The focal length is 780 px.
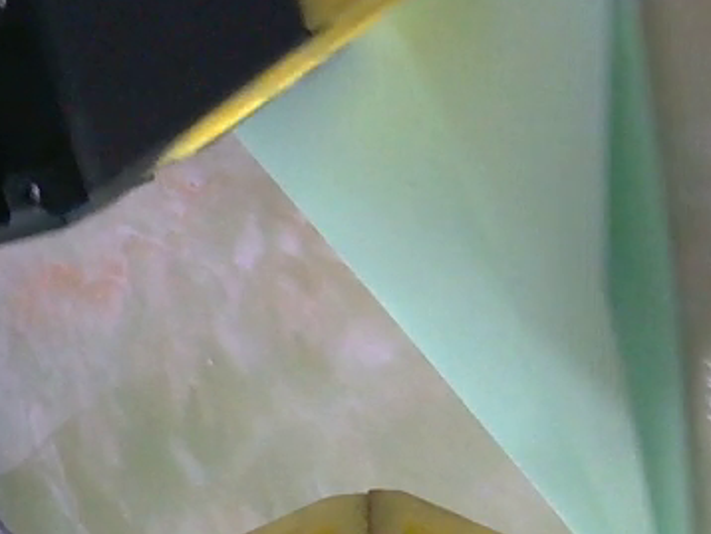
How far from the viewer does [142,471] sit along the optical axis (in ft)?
0.811

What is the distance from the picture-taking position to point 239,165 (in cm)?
17.3

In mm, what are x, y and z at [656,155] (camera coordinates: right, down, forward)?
(42, -16, 107)

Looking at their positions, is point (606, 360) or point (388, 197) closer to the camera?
point (606, 360)

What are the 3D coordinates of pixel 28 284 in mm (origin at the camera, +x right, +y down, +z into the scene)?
(-116, 6, 275)

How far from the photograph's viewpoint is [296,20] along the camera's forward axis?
0.091 meters

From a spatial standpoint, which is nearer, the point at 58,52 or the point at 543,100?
the point at 58,52

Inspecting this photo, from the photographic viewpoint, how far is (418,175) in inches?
5.43

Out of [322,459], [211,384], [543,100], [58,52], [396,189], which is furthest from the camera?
[211,384]

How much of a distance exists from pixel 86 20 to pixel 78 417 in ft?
0.689

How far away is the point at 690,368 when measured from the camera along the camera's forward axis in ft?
0.368

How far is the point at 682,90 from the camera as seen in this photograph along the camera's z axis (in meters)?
0.103

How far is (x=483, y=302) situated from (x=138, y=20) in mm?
75

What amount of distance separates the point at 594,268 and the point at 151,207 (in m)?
0.125

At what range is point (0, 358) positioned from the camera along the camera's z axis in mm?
313

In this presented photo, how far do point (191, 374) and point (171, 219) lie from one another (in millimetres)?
43

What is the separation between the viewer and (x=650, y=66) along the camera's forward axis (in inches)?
4.12

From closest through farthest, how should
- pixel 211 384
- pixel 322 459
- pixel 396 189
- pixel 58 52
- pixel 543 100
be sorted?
pixel 58 52 < pixel 543 100 < pixel 396 189 < pixel 322 459 < pixel 211 384

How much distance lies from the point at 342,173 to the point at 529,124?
43 millimetres

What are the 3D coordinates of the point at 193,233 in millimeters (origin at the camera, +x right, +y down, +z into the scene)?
(-40, -9, 193)

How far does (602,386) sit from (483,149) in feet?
0.139

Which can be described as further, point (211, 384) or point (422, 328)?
point (211, 384)

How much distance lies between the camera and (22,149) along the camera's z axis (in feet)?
0.340
